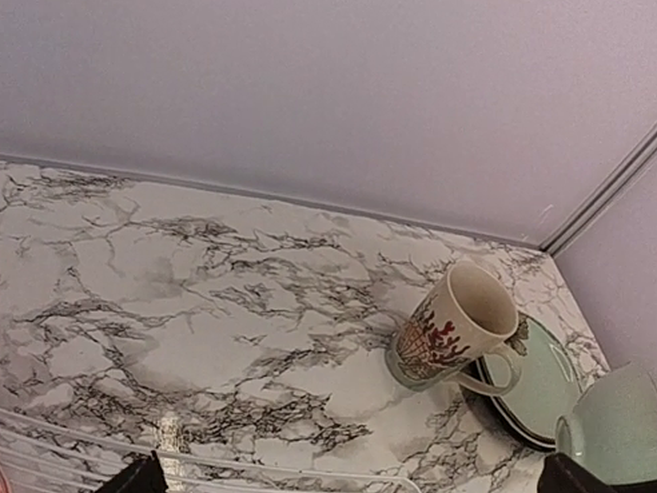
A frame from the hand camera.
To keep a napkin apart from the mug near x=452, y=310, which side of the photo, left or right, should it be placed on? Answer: Left
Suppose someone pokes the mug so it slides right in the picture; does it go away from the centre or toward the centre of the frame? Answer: Away from the centre
